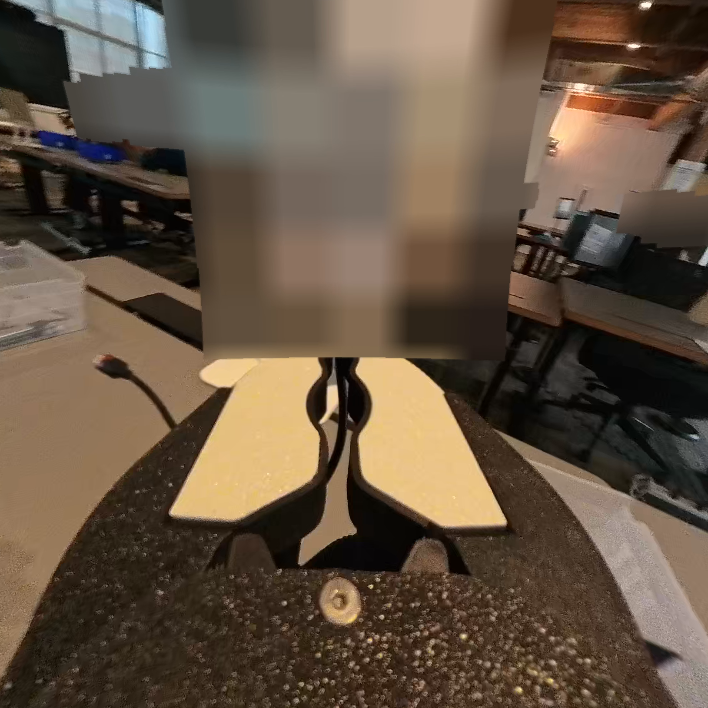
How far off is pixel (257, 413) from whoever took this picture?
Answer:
86 mm
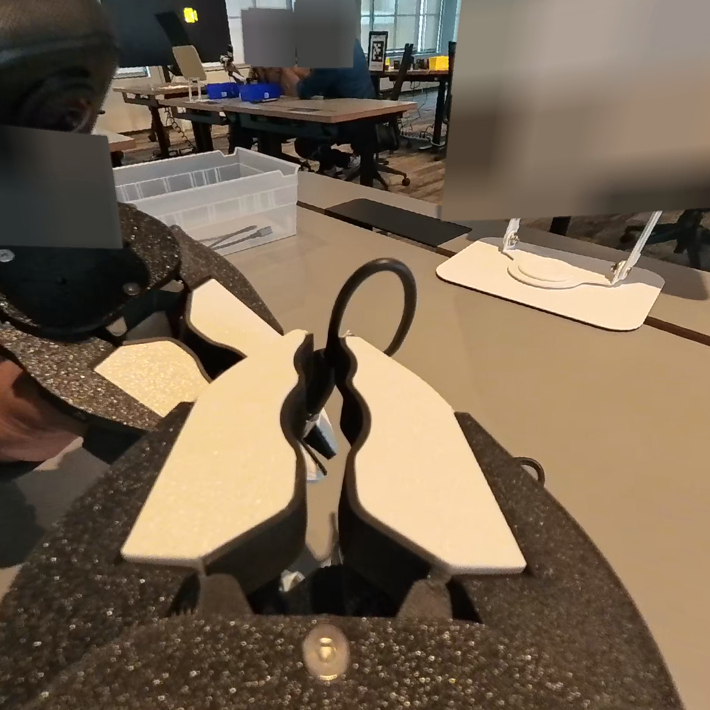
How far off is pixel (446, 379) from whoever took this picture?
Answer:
368 mm
